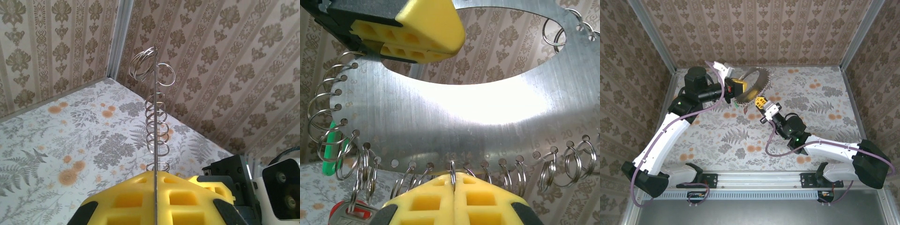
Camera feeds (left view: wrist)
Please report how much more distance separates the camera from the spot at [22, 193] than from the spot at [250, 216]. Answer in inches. Approx. 9.8 inches.
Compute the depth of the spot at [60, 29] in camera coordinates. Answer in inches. Approx. 22.8 inches.
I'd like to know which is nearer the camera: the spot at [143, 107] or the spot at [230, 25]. The spot at [230, 25].
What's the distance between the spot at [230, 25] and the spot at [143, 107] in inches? Approx. 17.6 inches.
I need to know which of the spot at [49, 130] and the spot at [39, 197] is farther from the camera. The spot at [49, 130].
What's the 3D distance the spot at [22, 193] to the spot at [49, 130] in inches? Approx. 7.9 inches.
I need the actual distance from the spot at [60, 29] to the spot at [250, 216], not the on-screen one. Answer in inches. Approx. 26.5 inches.
